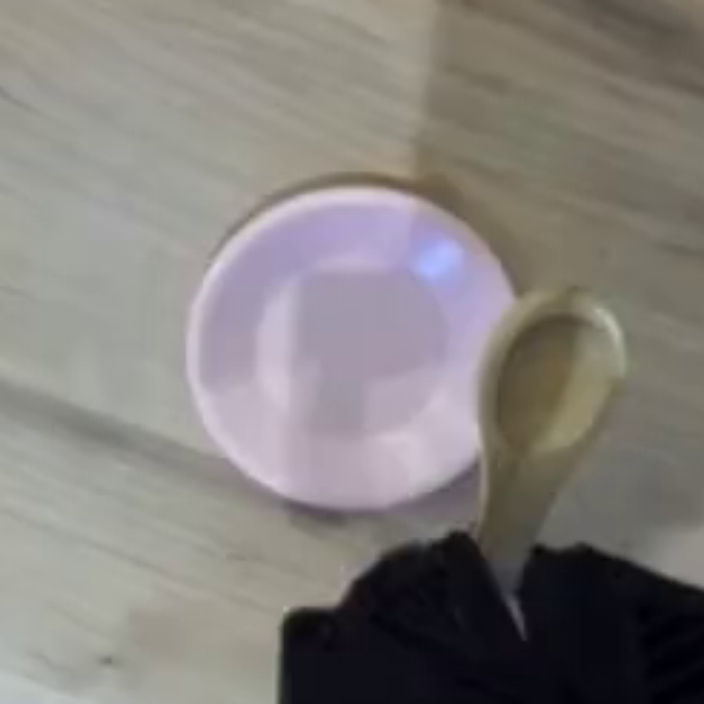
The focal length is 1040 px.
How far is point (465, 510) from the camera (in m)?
0.277
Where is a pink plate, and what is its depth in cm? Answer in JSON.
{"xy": [359, 290], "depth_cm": 24.7}
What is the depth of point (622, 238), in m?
0.241
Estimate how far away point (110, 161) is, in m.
0.242
